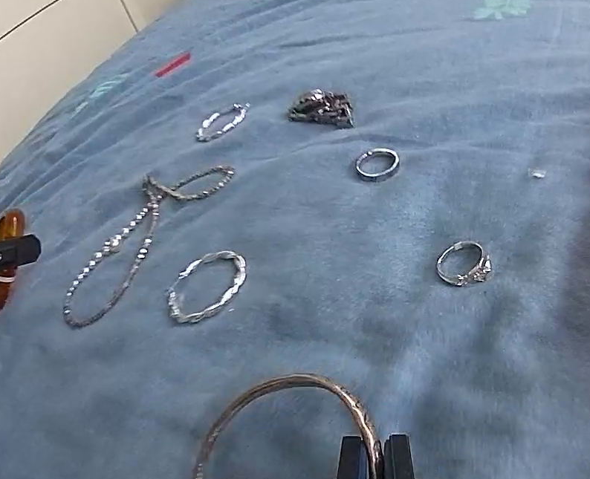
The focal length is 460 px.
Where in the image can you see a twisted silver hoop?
[208, 297]

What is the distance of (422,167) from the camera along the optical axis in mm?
202

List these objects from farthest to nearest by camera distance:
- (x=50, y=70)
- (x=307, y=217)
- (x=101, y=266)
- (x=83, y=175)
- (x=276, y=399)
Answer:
1. (x=50, y=70)
2. (x=83, y=175)
3. (x=101, y=266)
4. (x=307, y=217)
5. (x=276, y=399)

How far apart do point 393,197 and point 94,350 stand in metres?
0.162

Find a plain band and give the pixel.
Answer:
(377,163)

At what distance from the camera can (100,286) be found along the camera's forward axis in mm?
247

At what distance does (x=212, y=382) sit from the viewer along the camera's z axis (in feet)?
0.542

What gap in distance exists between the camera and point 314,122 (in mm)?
272

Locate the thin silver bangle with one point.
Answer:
(245, 419)

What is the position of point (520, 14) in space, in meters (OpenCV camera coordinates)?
(0.176, -0.201, 0.321)

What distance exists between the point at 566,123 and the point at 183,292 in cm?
20.2

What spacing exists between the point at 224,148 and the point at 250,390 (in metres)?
0.181

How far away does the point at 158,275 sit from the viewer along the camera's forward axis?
0.227 metres

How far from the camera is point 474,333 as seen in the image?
133mm

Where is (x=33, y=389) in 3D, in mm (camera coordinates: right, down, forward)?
(-151, 74, 217)

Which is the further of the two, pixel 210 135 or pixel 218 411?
pixel 210 135

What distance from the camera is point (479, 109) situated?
224 mm

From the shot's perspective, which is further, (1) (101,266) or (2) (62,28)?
(2) (62,28)

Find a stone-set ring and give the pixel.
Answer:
(466, 264)

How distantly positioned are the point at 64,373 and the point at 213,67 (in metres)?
0.316

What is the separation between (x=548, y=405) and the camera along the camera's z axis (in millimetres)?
108
